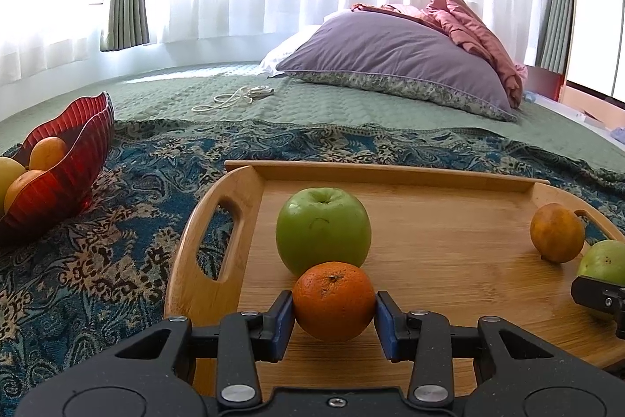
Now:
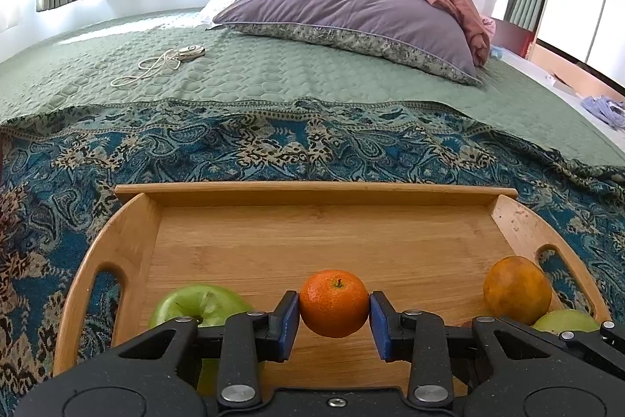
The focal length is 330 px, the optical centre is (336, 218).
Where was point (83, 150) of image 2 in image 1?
[179, 148]
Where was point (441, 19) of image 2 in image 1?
[477, 64]
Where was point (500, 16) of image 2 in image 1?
[531, 63]
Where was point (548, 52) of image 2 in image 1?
[577, 92]
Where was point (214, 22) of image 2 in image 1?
[276, 70]
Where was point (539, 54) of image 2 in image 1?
[570, 96]
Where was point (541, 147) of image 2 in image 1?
[570, 159]
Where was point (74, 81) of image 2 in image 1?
[153, 106]
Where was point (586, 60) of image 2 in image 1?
[612, 93]
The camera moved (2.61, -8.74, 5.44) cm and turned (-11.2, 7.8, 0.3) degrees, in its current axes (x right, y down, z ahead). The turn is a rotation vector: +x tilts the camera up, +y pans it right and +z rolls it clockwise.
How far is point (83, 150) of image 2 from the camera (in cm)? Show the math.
Same point in image 1: (179, 148)
Lens distortion: too large to triangulate
Depth ≈ 28.6 cm
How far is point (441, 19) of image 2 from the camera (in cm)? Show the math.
Same point in image 1: (477, 64)
Lens distortion: too large to triangulate
Depth ≈ 68.2 cm
